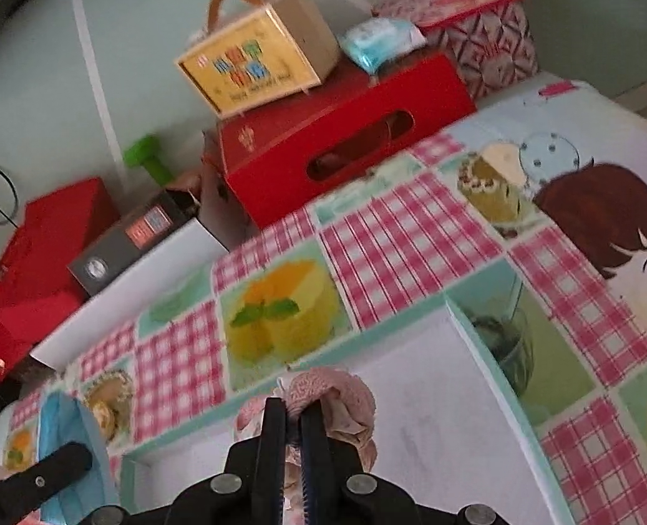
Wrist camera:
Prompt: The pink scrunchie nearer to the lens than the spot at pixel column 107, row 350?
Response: yes

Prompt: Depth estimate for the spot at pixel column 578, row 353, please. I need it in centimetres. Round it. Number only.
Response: 19

